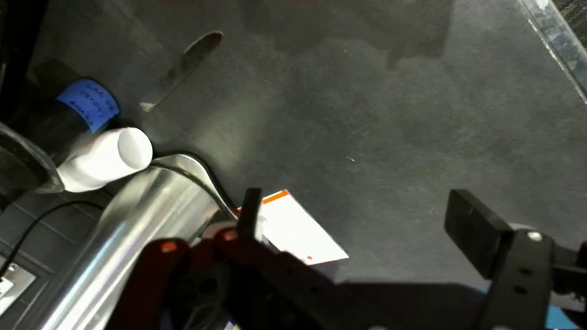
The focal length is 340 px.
camera to the surface at 339,213 distance pls
[cm] A rough figure will do. Write numbers in words.
forty-two centimetres
Let me know the depth of the white cup at 108,158. [cm] A rough figure will do. Write numbers in words.
forty centimetres
The kettle at 137,229: how much farther than the surface at 272,81? [cm] A rough figure will do. Write numbers in words.
seven centimetres
So how far away from us is the surface at 574,52 in this picture? [cm] A rough figure will do. Write numbers in words.
twenty-three centimetres
How far is the surface at 76,35 from me, looking through this camera? [cm] A rough figure will do. Write numbers in words.
thirty-six centimetres
